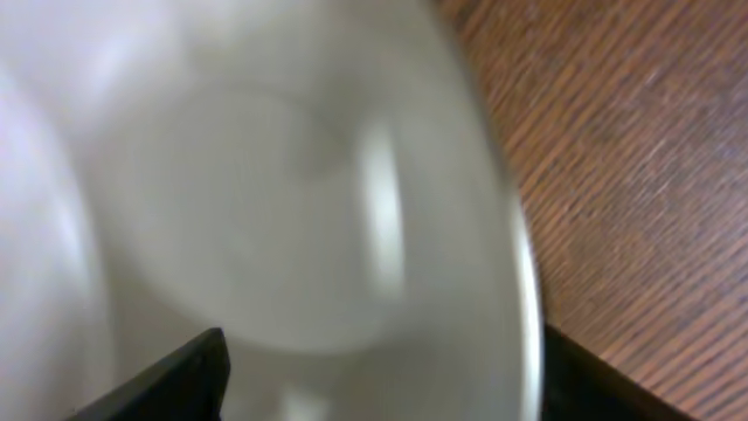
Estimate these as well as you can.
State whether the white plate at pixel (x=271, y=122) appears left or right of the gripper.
left

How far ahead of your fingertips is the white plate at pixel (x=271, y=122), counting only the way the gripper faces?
0.051m

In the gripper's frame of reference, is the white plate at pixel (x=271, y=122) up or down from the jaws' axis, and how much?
0.046m up

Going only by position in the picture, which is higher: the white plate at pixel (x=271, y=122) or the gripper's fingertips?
the white plate at pixel (x=271, y=122)

